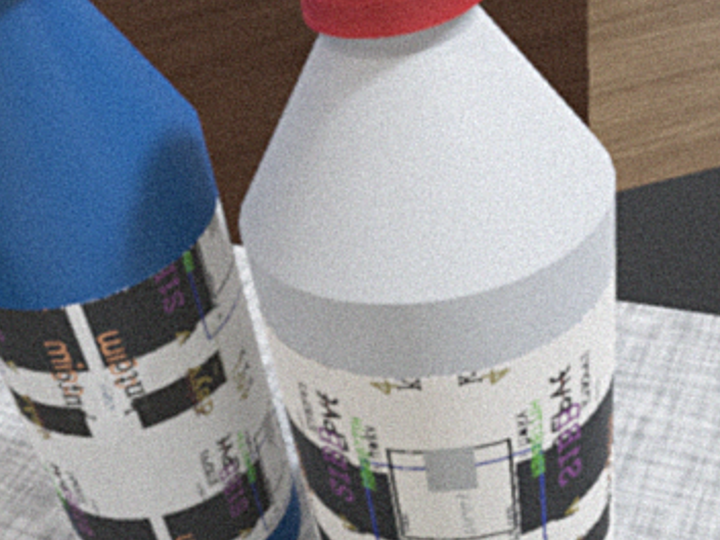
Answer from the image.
From where the picture was taken, pixel (354, 293) is about 17.4 cm away.
From where the picture was taken, pixel (48, 266) is about 19.8 cm away.
From where the picture was taken, the bottle at (438, 307) is about 17.2 cm away.
